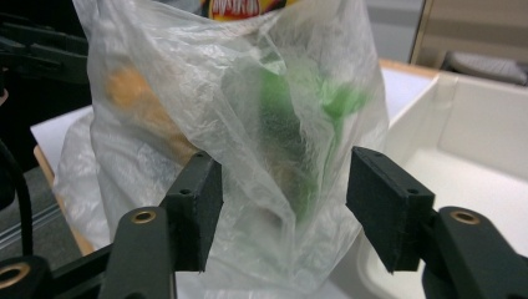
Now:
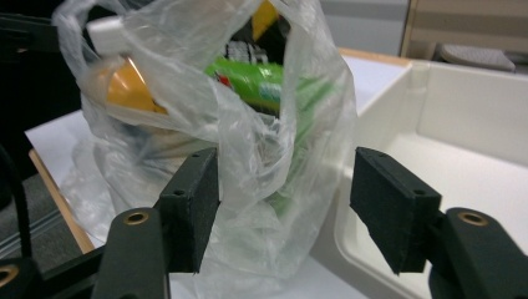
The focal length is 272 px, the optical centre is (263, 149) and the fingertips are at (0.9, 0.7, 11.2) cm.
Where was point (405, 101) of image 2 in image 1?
[429, 116]
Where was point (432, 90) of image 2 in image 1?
[457, 105]
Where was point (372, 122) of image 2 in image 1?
[396, 137]
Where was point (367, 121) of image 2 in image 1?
[392, 136]
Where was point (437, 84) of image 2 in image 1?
[463, 99]
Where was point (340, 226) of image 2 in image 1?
[364, 251]
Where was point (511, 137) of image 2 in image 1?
out of view
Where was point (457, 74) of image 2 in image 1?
[484, 90]
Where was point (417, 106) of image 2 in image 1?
[441, 121]
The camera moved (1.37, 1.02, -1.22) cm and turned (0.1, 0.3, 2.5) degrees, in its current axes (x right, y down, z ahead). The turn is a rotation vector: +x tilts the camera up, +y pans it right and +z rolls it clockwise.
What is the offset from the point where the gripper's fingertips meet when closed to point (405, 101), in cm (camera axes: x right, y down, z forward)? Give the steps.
Match in image 1: (429, 116)
Lens distortion: small
Without the rotation = (429, 116) rotated by (-0.1, -0.3, -2.5) degrees = (425, 109)
Shift in x = 425 - 405 = 20 px
Pixels from centre = 425 - 263 = 162 px
Depth = (focal length × move right - pixels from centre × move ahead) / shift = (272 × 1.37 - 162 × (-1.22)) / 20 = (372.64 - (-197.64)) / 20 = 570.28 / 20 = 28.5 cm
Right of the camera = (x - centre x) × depth / focal length = (405 - 263) × 28.5 / 272 = 14.9 cm
Down from the camera = (y - centre y) × depth / focal length = (101 - 149) × 28.5 / 272 = -5.0 cm
From the fingertips = (right, down, depth) - fingertips = (14.9, -5.0, 28.5) - (0.9, 0.7, 11.2) = (14.0, -5.7, 17.3) cm
Would closing now pinch that exact spot? no
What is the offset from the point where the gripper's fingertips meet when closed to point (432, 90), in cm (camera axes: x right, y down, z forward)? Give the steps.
Match in image 1: (457, 105)
Lens distortion: small
Without the rotation = (457, 105) rotated by (-0.1, -0.3, -2.5) degrees = (453, 97)
Shift in x = 453 - 432 = 21 px
Pixels from centre = 453 - 263 = 190 px
Depth = (focal length × move right - pixels from centre × move ahead) / shift = (272 × 1.37 - 190 × (-1.22)) / 21 = (372.64 - (-231.8)) / 21 = 604.44 / 21 = 28.8 cm
Right of the camera ≈ 18.1 cm
Down from the camera ≈ -6.3 cm
From the fingertips = (right, down, depth) - fingertips = (18.1, -6.3, 28.8) - (0.9, 0.7, 11.2) = (17.2, -7.0, 17.6) cm
Would closing now pinch that exact spot? no
